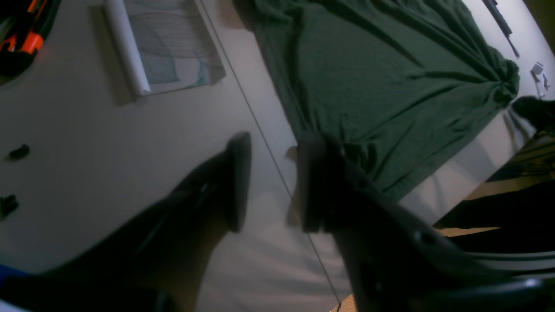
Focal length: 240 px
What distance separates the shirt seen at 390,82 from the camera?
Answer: ~40.8cm
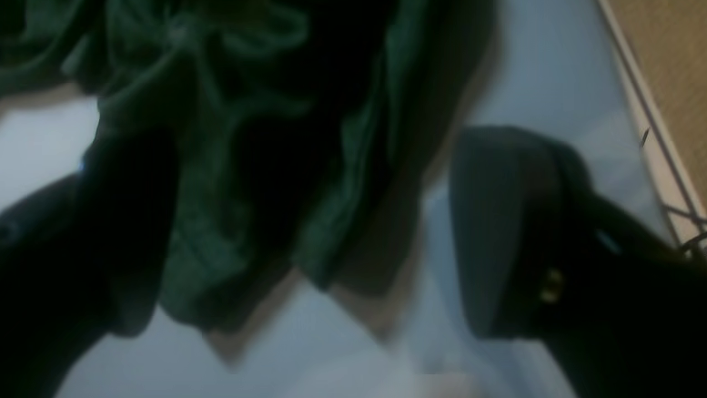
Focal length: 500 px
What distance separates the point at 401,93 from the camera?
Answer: ~14.1cm
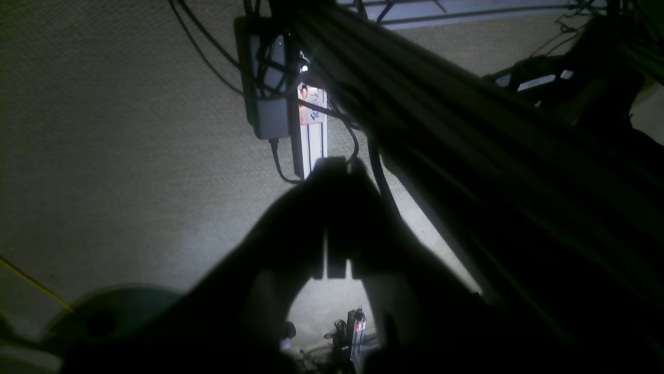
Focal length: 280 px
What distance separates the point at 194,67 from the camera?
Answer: ~52.3cm
